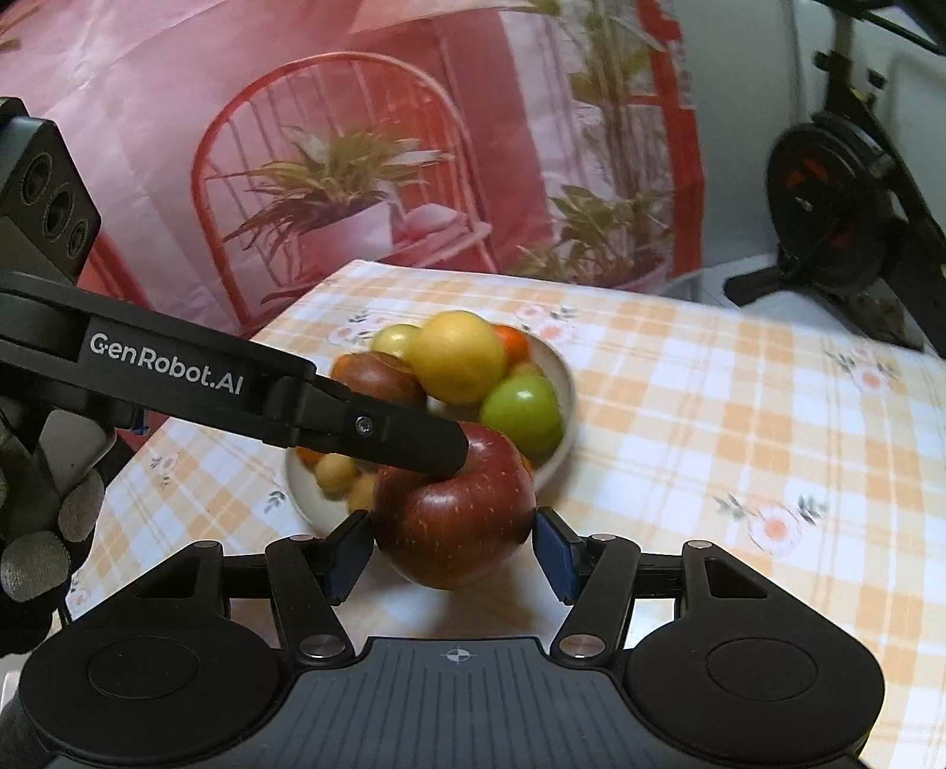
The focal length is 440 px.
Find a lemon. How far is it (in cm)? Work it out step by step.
Pixel: (458, 356)
Edge pixels: (424, 324), (489, 389)
Size in the image = √((489 − 424)² + (389 − 324)²) = 92 px
Actual size ≈ 5.5 cm
Distance from the camera = focal length × actual size ÷ size in the image = 440 × 5.5 ÷ 92 = 26.3 cm
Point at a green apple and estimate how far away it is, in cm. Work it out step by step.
Pixel: (520, 407)
Edge pixels: (495, 387), (562, 435)
Size in the image = √((562 − 495)² + (435 − 387)²) = 82 px
Actual size ≈ 4.6 cm
Distance from the camera = focal length × actual size ÷ size in the image = 440 × 4.6 ÷ 82 = 24.7 cm
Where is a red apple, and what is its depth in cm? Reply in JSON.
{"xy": [448, 532], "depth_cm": 12.2}
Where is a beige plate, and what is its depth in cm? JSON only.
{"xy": [323, 511], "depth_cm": 26.6}
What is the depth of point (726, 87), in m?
0.798
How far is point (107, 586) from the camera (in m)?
0.273
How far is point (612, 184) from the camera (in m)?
0.685
